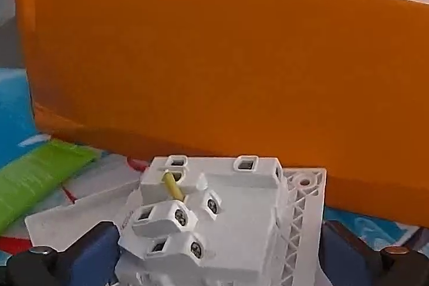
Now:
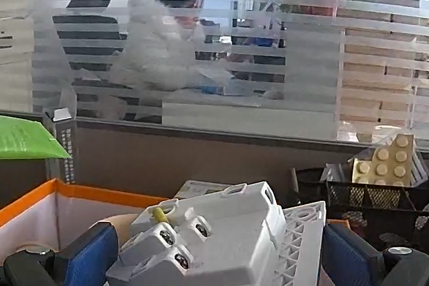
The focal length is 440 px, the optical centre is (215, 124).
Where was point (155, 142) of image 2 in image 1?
out of view
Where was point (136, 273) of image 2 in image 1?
moved
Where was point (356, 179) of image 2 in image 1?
out of view
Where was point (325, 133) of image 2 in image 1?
out of view
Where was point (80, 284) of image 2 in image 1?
on the gripper
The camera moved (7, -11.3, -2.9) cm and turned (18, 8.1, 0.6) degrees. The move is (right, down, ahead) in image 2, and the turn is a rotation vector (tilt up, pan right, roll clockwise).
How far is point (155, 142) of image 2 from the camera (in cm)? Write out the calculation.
Same point in image 1: out of view, so can't triangulate
Estimated depth: about 52.5 cm
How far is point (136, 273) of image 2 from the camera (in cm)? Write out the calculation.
Same point in image 1: it moved, so can't triangulate
Estimated depth: about 11.2 cm
